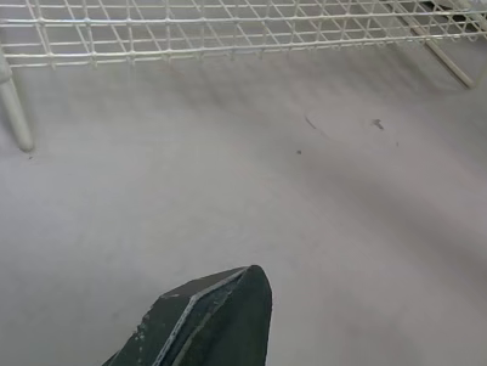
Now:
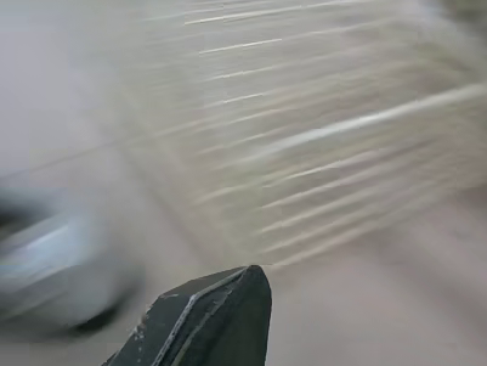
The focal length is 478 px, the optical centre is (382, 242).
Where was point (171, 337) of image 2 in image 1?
on the gripper
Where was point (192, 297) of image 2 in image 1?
on the gripper
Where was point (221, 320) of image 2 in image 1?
on the gripper
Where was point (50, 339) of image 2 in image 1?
out of view
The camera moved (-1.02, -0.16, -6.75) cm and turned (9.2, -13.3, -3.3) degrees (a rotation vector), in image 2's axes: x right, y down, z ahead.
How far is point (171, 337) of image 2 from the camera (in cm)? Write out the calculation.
In image 1: it moves with the camera, so can't triangulate
Depth ≈ 6.4 cm
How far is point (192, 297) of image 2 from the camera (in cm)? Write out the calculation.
In image 1: it moves with the camera, so can't triangulate
Depth ≈ 7.2 cm
